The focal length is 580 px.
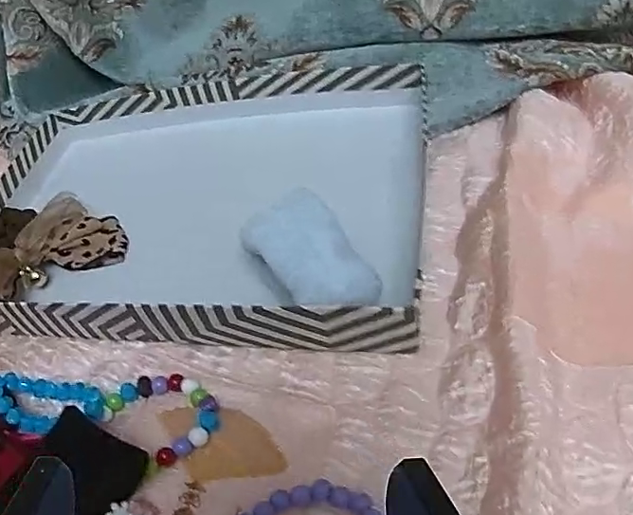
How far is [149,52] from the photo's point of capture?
51.8 centimetres

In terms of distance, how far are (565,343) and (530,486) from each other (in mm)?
88

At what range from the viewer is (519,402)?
229mm

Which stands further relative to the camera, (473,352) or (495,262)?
(495,262)

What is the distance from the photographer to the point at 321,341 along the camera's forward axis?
287mm

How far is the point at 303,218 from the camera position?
30.4 cm

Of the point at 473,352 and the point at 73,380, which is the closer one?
the point at 473,352

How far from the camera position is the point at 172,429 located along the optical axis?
274mm

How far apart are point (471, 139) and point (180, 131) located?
23.5cm

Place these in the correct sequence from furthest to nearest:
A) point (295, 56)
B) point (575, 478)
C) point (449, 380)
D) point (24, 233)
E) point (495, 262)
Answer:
1. point (295, 56)
2. point (24, 233)
3. point (495, 262)
4. point (449, 380)
5. point (575, 478)

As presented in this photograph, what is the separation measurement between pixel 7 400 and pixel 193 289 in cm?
12.8

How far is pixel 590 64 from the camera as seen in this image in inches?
15.31

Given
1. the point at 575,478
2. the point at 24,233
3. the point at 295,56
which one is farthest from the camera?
the point at 295,56

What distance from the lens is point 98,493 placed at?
0.23 metres

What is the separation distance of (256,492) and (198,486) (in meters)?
0.03

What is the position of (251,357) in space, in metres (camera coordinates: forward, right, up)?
(0.301, -0.034, -0.052)

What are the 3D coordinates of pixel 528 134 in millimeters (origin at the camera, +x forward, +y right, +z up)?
(358, 139, 81)

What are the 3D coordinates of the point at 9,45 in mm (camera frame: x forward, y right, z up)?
(492, -291, 218)

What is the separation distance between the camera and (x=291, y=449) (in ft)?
0.84

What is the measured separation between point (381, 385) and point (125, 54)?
0.42 m

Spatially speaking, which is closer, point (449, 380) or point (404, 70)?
point (449, 380)

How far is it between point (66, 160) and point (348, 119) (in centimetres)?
25.3

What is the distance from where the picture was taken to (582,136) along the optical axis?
38.1 cm
